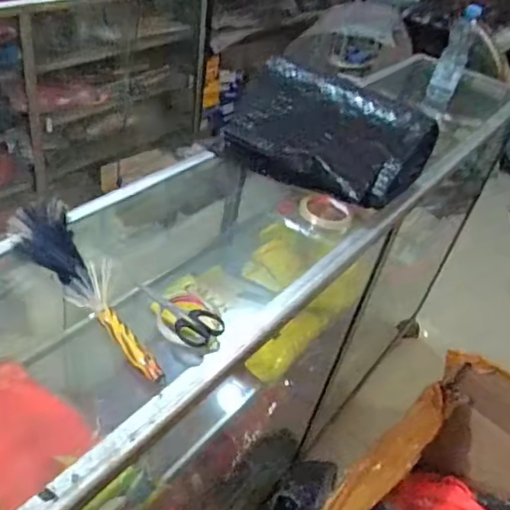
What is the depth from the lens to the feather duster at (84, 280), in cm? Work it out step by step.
Edge pixels: (23, 206), (154, 380)
Actual span across the view ≈ 28.2 cm
Apparent span = √((154 - 23)² + (380 - 206)²) = 218 px
Focal length ≈ 560 px
Depth = focal length · actual span / apparent span = 560 · 28.2 / 218 = 72.4 cm
